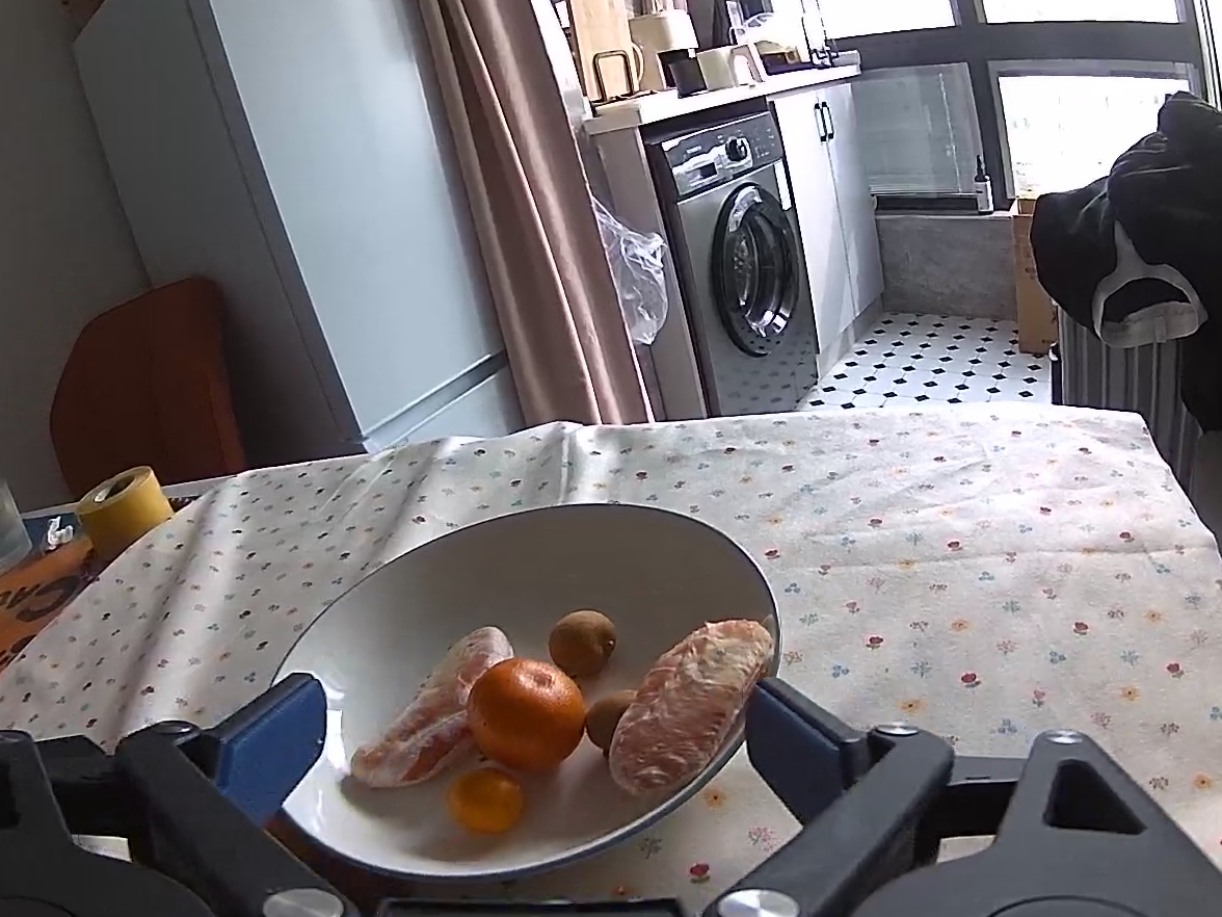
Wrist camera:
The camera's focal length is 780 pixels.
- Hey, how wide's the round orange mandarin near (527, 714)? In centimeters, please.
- Around 4.4 cm, I'd say.
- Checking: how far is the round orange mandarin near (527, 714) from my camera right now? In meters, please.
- Estimated at 0.264 m.
